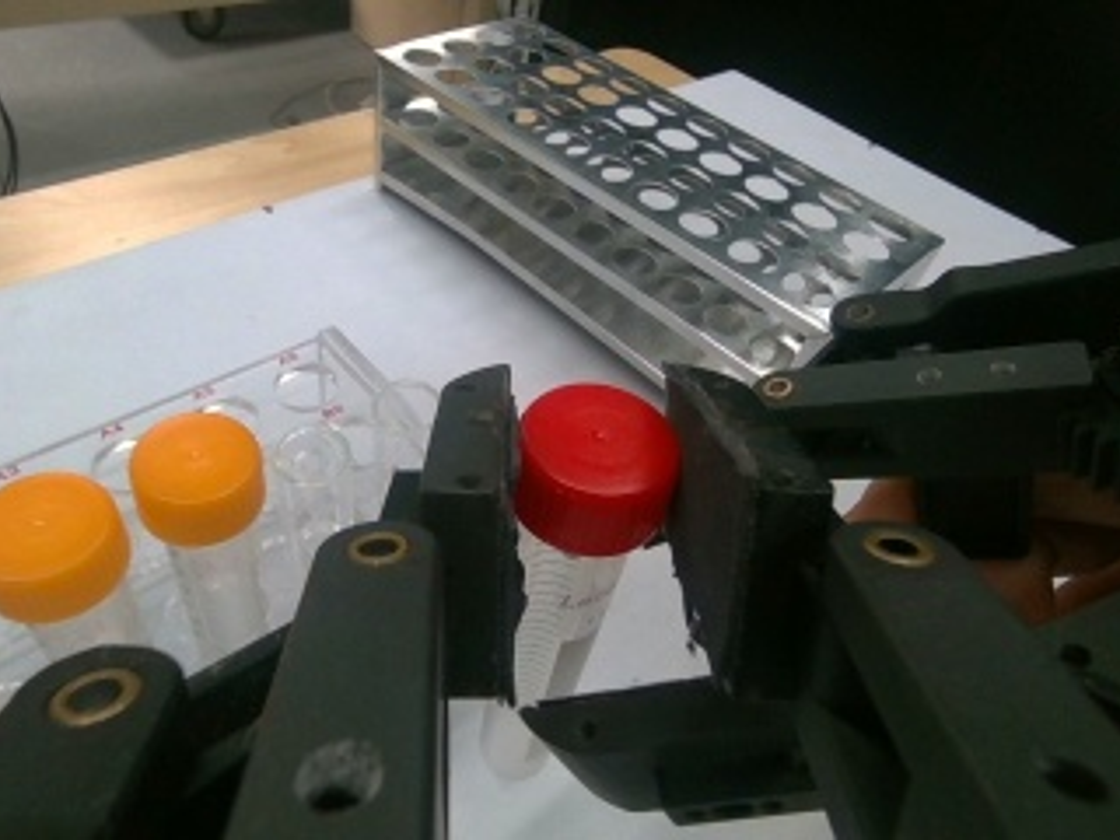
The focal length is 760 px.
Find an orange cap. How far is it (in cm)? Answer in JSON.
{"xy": [43, 530], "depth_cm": 11.0}
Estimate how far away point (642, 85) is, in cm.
36.4
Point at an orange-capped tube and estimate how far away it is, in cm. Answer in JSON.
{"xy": [197, 453], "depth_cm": 12.3}
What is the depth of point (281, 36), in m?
2.172
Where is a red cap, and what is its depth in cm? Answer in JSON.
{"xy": [600, 456], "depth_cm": 9.8}
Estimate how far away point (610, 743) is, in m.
0.103
